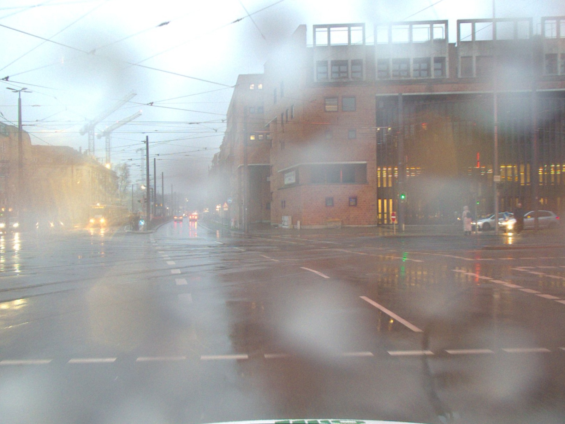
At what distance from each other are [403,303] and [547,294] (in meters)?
3.15

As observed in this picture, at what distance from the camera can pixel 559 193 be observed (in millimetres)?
54548

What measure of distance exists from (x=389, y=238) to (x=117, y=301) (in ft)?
80.4

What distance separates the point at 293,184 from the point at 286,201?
21.1 ft

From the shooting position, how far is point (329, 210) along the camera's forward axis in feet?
193

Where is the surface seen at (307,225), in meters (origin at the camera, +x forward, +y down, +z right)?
(59.08, 1.33, 2.60)

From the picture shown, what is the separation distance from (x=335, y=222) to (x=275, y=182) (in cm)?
1821

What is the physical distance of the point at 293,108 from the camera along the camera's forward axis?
61.8 meters

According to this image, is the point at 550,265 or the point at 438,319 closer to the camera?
the point at 438,319

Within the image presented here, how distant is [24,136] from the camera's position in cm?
2831

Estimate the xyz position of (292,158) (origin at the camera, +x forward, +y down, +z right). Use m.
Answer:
(63.21, -5.61, 1.16)

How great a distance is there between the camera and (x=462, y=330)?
7626 millimetres

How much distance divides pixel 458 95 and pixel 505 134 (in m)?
26.8

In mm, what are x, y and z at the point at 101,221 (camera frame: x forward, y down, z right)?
(70727, 1148, -22292)

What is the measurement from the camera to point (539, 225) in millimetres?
38558

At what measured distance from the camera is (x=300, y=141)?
59.2m

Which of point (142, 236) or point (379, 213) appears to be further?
point (379, 213)

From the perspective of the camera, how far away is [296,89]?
200ft

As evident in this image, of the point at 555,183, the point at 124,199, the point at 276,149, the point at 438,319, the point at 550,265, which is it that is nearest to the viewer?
the point at 438,319

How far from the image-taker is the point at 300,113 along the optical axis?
5973 centimetres

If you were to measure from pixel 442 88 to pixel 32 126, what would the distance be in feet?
140

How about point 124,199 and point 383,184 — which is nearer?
point 124,199

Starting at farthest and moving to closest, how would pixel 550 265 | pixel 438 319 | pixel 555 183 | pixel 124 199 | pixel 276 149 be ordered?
pixel 276 149 > pixel 555 183 > pixel 124 199 > pixel 550 265 > pixel 438 319
